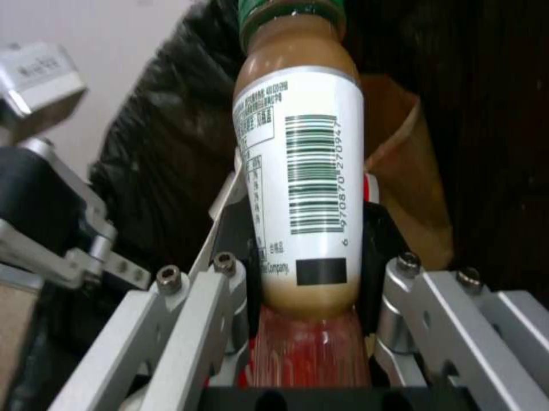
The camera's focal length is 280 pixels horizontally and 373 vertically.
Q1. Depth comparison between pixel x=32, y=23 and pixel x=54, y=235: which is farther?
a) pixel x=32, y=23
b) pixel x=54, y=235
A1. a

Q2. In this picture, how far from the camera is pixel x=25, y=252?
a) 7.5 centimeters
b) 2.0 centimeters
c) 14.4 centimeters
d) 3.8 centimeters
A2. c

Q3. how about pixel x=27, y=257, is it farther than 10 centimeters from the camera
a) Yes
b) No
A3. a

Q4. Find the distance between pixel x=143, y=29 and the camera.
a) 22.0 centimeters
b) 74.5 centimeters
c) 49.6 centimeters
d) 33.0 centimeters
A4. b

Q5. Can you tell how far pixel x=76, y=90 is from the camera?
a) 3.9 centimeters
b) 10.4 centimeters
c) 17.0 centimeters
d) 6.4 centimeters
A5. c

